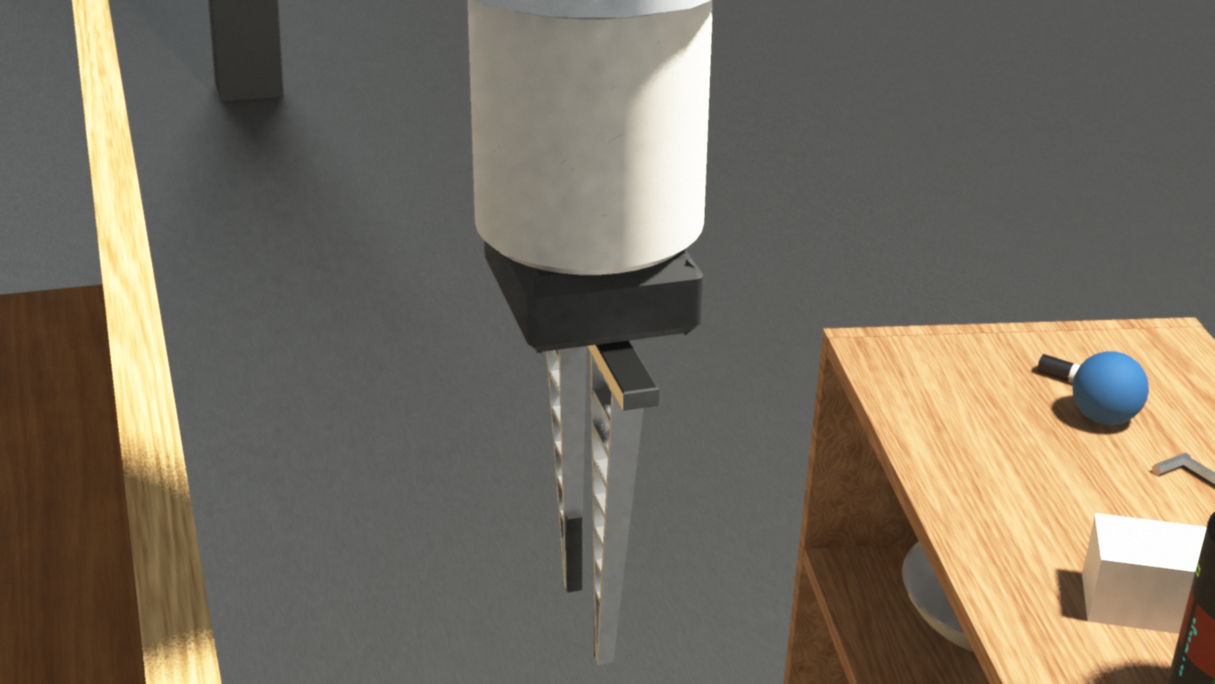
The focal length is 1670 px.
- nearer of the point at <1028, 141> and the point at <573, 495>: The point at <573, 495>.
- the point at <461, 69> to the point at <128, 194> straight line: 136.6 in.
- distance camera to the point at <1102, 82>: 167.3 in.
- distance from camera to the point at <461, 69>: 164.0 in.
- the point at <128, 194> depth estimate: 29.7 in.
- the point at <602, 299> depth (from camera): 18.4 in.
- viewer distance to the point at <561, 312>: 18.3 in.
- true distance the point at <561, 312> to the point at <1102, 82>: 159.2 in.
